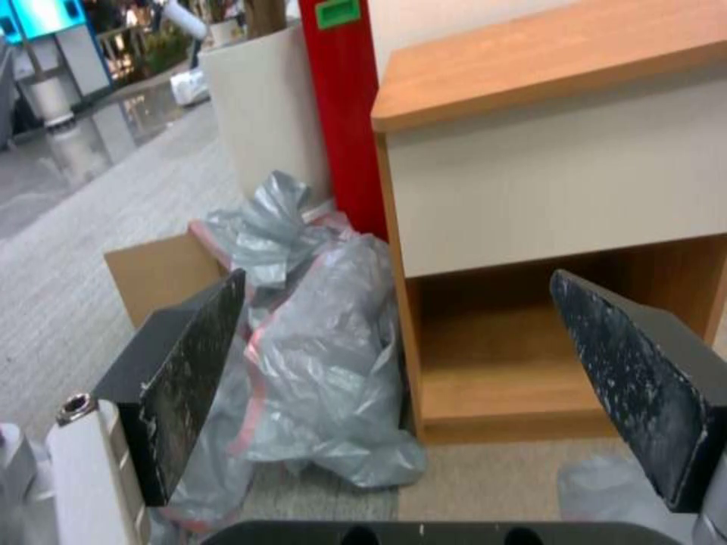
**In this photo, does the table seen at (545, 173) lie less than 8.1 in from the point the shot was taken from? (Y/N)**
N

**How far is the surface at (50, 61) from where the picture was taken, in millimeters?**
4191 mm from the camera.

